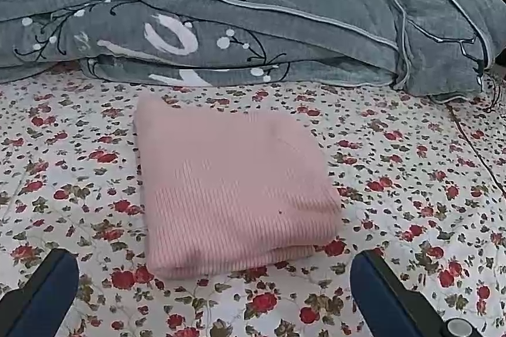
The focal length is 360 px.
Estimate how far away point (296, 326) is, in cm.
30.0
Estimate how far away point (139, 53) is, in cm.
60.5
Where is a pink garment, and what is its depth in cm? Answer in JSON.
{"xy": [232, 193], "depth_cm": 35.1}
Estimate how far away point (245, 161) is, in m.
0.398
